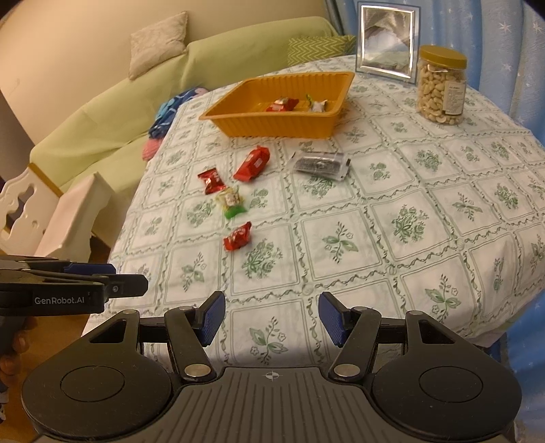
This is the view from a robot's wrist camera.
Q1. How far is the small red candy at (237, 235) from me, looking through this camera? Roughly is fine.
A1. 297 mm

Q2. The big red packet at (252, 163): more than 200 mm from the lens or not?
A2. Yep

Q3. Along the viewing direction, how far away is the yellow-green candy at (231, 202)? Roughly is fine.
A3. 334 mm

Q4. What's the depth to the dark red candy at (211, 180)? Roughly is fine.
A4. 386 mm

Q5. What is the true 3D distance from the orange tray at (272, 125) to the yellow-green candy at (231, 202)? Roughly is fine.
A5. 179 mm

